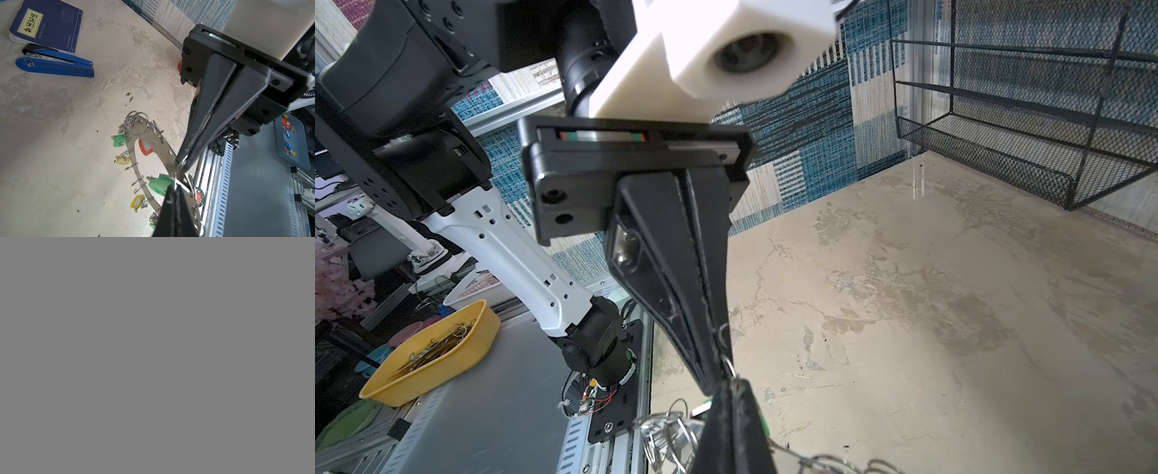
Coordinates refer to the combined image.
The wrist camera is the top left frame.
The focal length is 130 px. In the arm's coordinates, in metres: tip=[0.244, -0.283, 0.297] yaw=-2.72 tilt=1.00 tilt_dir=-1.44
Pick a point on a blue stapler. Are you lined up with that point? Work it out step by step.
Blue stapler: at (53, 63)
Spot straight below the gripper: (172, 191)
Offset right in the image ~ -0.213 m
Offset up in the image ~ 0.259 m
Image right, in the arm's axes = (cos(yaw), sin(yaw)) = (cos(-2.72), sin(-2.72)) = (-0.912, -0.409)
Image up, in the arm's axes = (-sin(yaw), cos(yaw)) = (0.409, -0.912)
Move = offset right * image right + offset up * image up = -0.213 * (-0.912, -0.409) + 0.259 * (0.409, -0.912) = (0.300, -0.149) m
New position = tip + move = (0.244, -0.283) + (0.300, -0.149) = (0.544, -0.432) m
Distance to move = sqrt(0.300**2 + (-0.149)**2) = 0.335 m
Lined up (within 0.02 m)? 0.335 >= 0.02, so no
